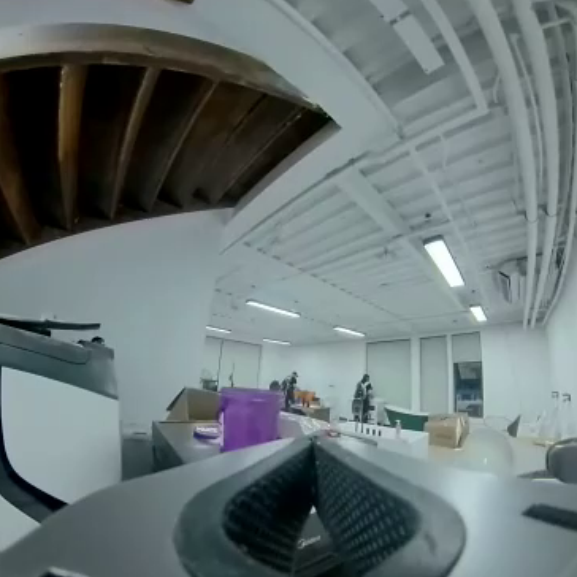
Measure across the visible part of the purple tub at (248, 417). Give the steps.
Real size ≈ 14.1 cm
Opposite edges: (219, 419), (279, 419)
Size in pixels = 279 − 219 = 60 px
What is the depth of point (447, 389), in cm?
508.3
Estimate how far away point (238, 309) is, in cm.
458.0
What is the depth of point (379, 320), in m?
5.300
